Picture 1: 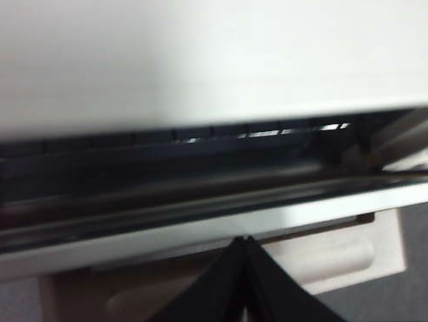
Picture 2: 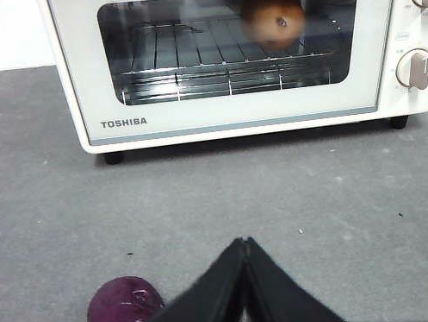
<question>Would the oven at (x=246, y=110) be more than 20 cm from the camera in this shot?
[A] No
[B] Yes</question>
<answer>[B]</answer>
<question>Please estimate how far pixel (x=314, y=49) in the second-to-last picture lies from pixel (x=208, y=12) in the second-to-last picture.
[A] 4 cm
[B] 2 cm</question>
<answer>[A]</answer>
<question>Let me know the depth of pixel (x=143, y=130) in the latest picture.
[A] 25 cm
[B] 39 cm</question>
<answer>[B]</answer>
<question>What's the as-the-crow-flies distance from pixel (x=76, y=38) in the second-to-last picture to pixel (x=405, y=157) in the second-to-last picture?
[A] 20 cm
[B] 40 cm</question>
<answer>[A]</answer>
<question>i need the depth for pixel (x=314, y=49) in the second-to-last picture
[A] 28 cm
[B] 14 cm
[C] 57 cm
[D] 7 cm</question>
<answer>[B]</answer>
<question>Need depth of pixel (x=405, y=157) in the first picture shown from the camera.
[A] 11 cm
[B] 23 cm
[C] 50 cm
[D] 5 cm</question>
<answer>[B]</answer>
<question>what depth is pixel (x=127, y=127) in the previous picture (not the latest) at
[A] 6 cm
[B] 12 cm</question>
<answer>[B]</answer>
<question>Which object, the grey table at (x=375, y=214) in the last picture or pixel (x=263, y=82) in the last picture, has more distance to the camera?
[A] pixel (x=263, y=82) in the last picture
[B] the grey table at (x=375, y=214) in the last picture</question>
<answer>[A]</answer>
